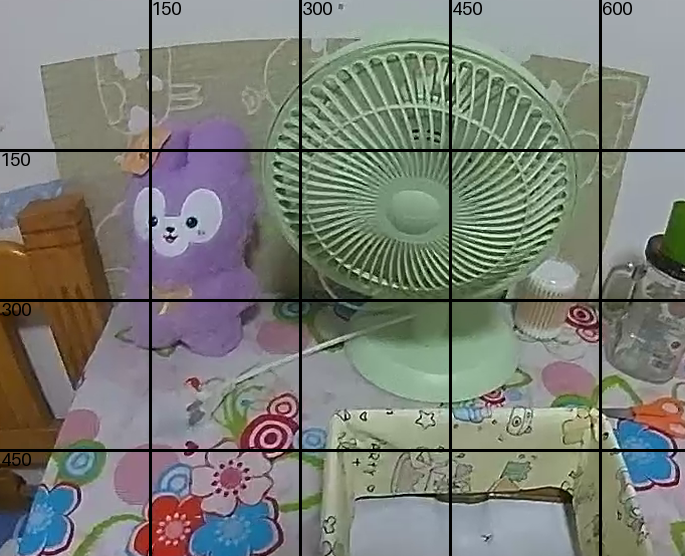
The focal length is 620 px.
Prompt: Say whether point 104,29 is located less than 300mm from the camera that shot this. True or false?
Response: False.

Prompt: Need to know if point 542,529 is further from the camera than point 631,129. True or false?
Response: False.

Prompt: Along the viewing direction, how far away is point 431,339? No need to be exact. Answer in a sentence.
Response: Its depth is about 594mm.

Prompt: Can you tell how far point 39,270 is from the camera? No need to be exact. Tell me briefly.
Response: About 624mm.

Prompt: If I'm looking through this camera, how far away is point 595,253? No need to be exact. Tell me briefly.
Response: 673mm.

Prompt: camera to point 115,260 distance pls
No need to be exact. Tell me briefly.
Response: Roughly 680mm from the viewpoint.

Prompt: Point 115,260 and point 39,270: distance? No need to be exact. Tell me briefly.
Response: Estimated: 91mm.

